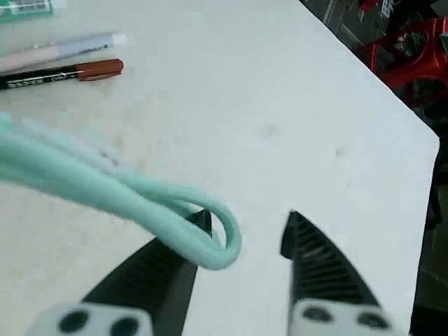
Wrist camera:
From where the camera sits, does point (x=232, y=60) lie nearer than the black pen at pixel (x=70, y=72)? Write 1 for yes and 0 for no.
0
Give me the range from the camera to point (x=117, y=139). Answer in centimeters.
29
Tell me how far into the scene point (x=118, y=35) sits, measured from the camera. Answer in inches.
12
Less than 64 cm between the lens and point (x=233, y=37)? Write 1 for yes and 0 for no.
1
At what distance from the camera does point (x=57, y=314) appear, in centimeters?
7
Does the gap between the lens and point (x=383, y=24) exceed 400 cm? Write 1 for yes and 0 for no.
0
